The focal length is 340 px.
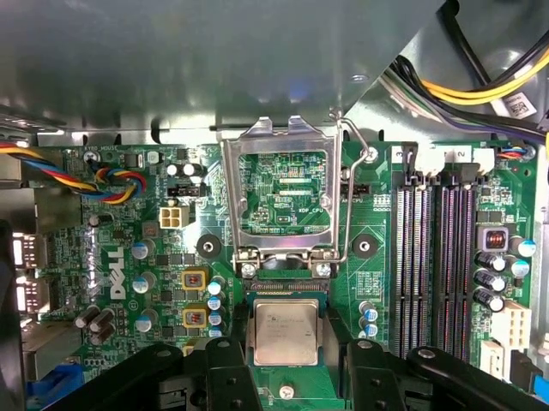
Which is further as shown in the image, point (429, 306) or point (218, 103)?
point (429, 306)

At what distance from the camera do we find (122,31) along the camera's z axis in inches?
2.44

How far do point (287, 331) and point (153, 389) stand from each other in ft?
0.25

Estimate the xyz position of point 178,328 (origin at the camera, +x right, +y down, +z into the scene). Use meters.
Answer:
(-0.047, 0.058, 0.169)

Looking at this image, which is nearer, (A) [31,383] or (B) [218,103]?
(B) [218,103]

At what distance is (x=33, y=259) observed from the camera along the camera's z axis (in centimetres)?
16.3

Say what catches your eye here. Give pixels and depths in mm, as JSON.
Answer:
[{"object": "load plate", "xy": [283, 200], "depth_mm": 163}, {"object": "green motherboard", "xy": [111, 257], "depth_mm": 168}, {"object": "cpu", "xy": [286, 332], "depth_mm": 158}]

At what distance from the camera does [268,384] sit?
0.561 ft

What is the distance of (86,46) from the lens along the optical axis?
0.07m

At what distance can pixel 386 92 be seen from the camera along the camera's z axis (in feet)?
0.55

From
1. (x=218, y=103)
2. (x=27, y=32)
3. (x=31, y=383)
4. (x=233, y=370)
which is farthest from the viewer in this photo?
(x=31, y=383)

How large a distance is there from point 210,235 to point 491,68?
0.16 metres

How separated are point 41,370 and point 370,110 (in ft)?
0.62

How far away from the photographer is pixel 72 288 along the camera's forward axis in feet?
0.56

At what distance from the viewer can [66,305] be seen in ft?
0.56

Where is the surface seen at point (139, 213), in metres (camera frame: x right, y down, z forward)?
(-0.065, 0.001, 0.166)

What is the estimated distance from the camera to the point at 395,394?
0.265ft

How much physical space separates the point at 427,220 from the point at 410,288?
1.32 inches
